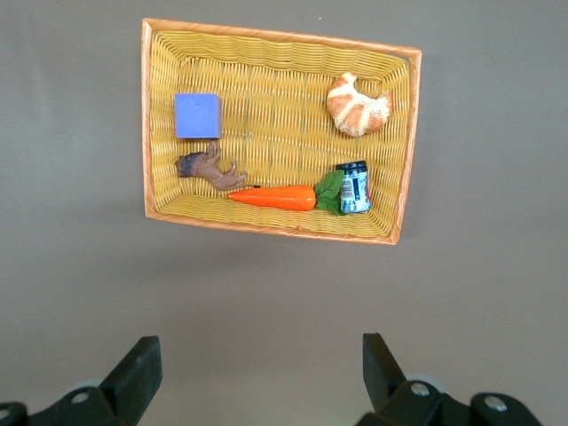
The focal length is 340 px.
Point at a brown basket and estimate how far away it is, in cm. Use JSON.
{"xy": [272, 77], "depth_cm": 54.4}
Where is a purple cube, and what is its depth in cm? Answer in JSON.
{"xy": [198, 110], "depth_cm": 49.3}
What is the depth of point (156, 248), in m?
0.593
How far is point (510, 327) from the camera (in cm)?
61.2
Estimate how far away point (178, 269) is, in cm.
59.8
